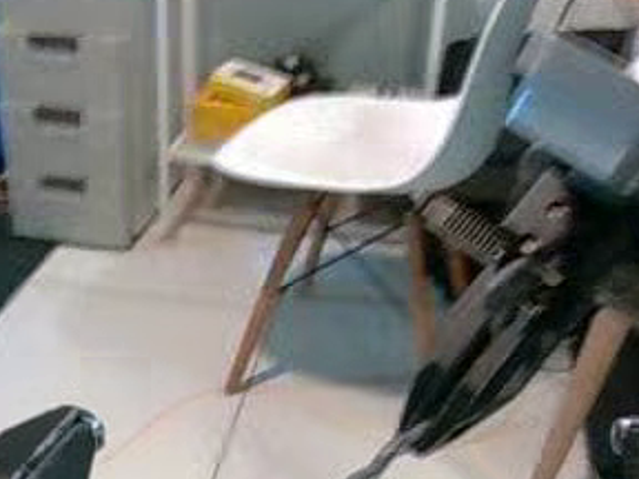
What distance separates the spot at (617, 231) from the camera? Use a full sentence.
The camera's distance to the spot at (617, 231) comes out to 32.2 centimeters.

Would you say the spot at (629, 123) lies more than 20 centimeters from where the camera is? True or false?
True

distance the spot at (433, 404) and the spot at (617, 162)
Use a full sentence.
A straight line from the spot at (433, 404) to the spot at (617, 162) would be 10.2 centimeters long.

